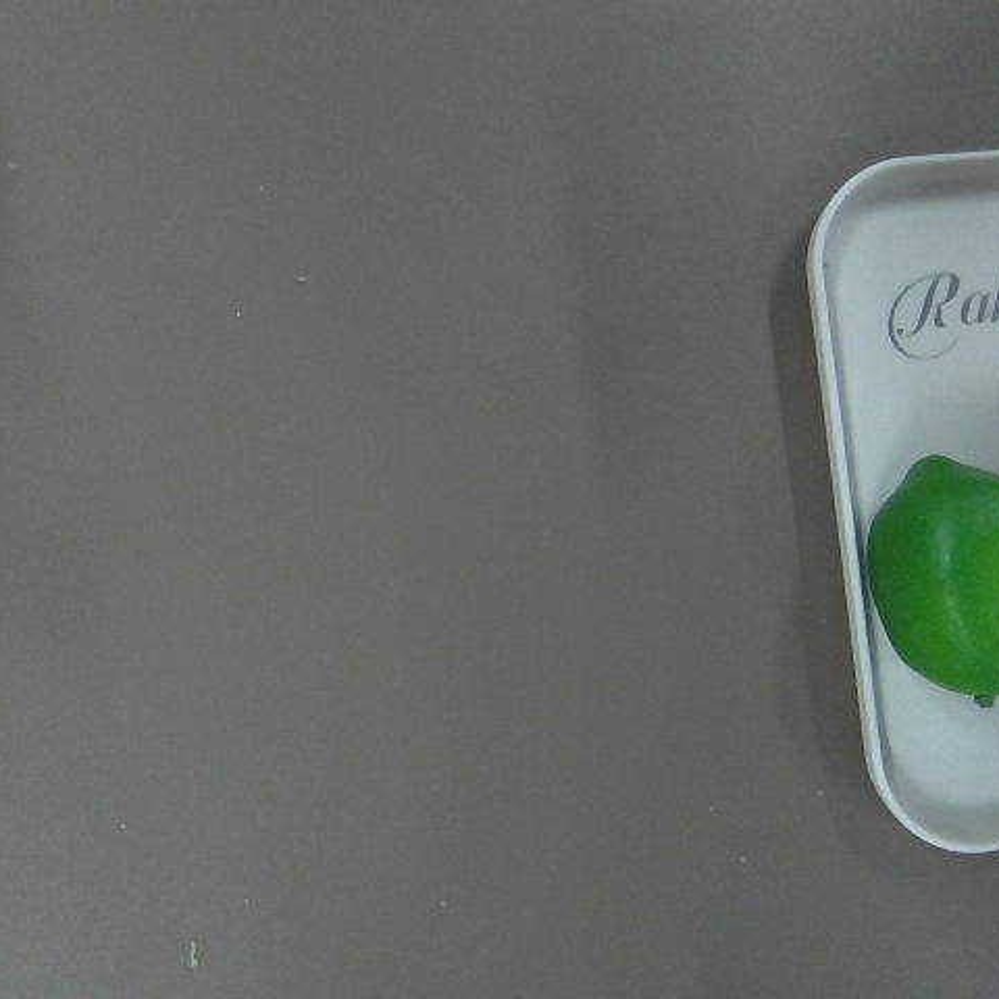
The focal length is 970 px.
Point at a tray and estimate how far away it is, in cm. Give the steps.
Pixel: (846, 415)
Edges: (965, 152), (965, 852)
Apparent span = 852 - 152 = 700 px
Real span ≈ 22.4 cm
Distance = focal length · real span / apparent span = 970 · 22.4 / 700 = 31.0 cm
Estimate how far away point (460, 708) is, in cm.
30.2
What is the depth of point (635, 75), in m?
0.31
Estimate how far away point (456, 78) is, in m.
0.30
